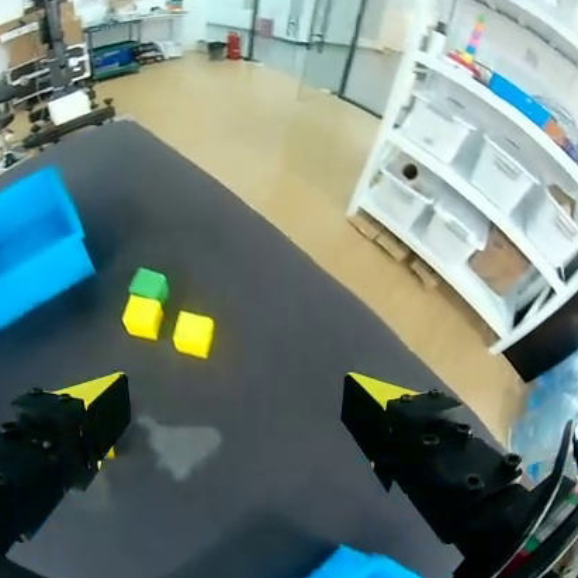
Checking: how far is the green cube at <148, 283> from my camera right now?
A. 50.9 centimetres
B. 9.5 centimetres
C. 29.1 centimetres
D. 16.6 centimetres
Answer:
C
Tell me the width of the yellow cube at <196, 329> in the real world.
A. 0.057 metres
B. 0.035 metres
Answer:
B
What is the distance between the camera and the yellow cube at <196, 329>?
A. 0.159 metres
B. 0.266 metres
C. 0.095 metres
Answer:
B
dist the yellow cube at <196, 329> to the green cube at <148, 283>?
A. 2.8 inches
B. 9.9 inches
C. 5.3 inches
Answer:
A
